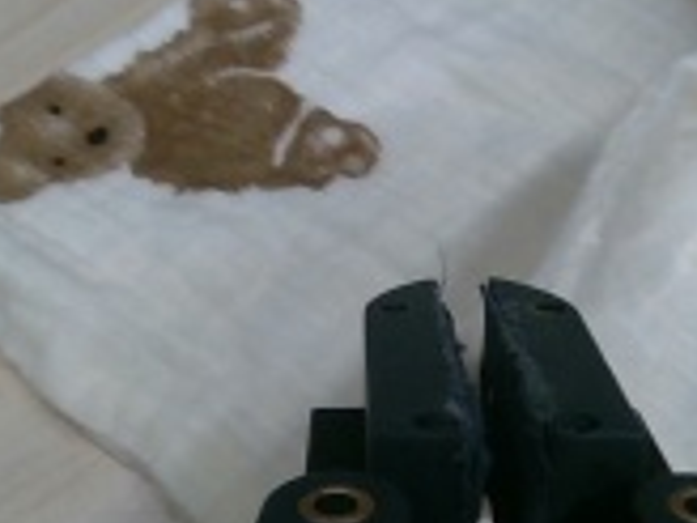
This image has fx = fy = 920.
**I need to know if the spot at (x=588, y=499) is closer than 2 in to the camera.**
No

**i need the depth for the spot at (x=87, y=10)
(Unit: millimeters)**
It's roughly 218 mm from the lens.

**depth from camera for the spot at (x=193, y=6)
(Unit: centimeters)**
Close to 21.7 cm.

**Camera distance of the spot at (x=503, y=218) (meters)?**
Maybe 0.185 m.

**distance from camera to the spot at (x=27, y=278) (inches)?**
Its depth is about 7.0 in.

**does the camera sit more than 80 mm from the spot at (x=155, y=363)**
Yes

